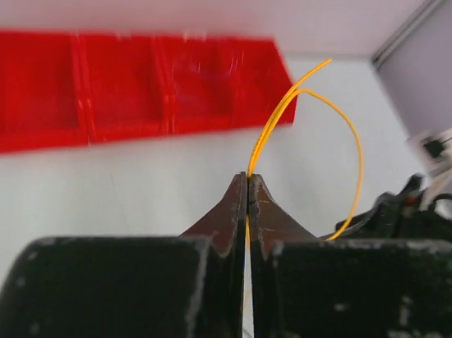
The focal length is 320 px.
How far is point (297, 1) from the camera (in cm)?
64.9
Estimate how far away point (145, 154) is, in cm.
54.4
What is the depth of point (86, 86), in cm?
48.2
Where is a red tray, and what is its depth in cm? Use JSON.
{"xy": [35, 100], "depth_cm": 52.0}
